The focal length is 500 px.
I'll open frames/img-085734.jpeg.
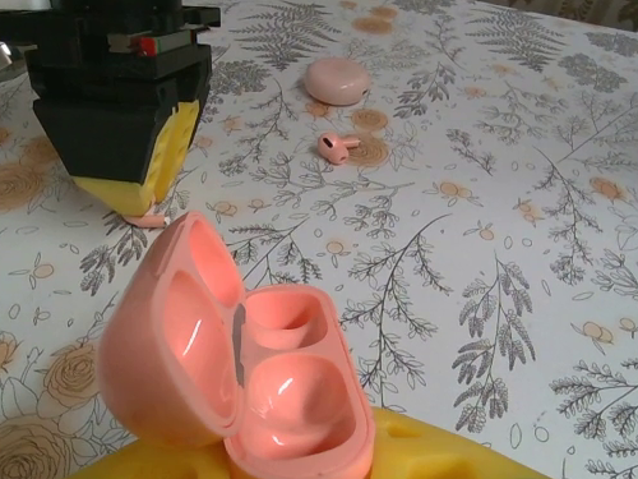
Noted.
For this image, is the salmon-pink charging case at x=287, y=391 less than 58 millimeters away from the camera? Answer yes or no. no
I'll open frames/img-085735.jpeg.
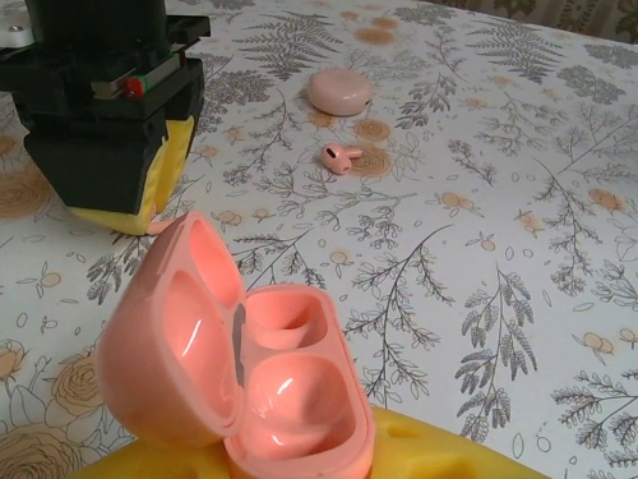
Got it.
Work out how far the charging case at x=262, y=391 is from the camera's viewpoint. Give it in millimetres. 77 millimeters
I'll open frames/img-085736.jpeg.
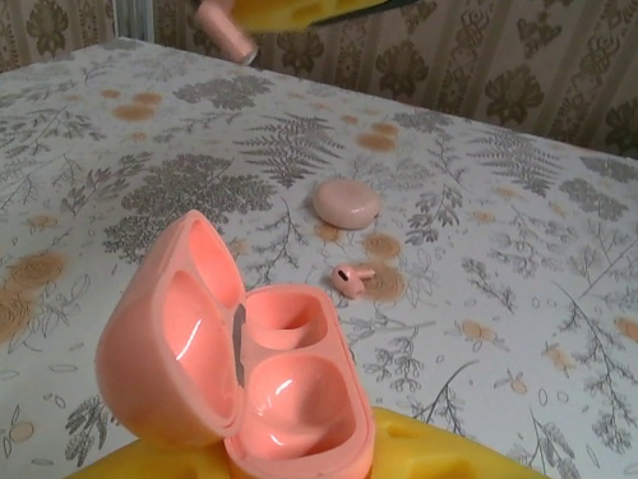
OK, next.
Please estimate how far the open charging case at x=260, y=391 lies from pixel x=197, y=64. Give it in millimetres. 614 millimeters
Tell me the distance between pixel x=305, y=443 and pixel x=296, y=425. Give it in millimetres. 4 millimeters
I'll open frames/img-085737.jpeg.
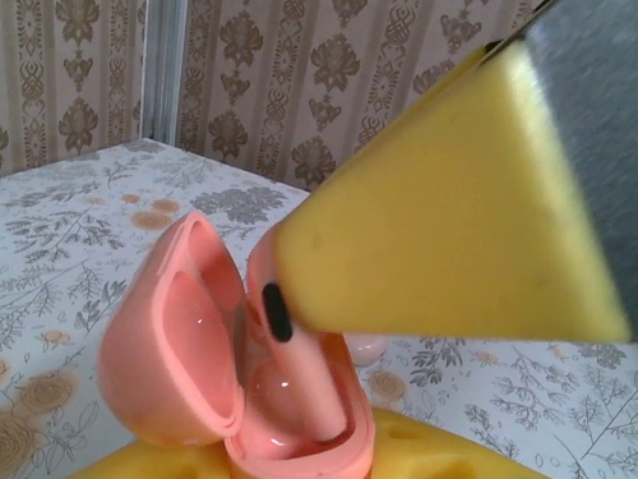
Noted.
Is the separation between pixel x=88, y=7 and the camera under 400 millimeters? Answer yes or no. no
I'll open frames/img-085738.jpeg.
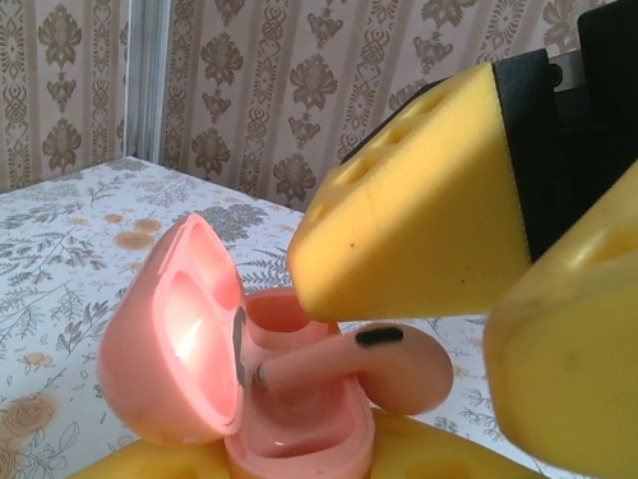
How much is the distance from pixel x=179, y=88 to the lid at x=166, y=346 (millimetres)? 756 millimeters
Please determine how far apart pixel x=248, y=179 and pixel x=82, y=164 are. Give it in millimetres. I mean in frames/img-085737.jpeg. 204 millimeters
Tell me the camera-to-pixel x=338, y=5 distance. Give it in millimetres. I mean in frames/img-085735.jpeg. 555 millimeters
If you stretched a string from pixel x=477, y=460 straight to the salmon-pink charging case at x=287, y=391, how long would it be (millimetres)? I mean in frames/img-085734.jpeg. 30 millimeters
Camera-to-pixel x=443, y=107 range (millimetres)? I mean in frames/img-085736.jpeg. 655 millimeters
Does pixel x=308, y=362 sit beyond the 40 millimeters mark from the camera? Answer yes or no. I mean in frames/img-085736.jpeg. yes
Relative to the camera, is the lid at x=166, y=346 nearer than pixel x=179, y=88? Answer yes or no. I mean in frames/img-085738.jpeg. yes
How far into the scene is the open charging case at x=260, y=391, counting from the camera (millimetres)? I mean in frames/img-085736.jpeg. 77 millimeters
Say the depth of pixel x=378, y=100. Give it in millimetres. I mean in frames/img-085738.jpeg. 653 millimeters
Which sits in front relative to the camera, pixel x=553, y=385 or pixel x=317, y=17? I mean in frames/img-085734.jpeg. pixel x=553, y=385
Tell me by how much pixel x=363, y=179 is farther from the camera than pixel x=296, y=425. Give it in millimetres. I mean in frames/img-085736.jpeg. 357 millimeters
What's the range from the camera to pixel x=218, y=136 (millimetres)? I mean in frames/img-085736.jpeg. 462 millimeters
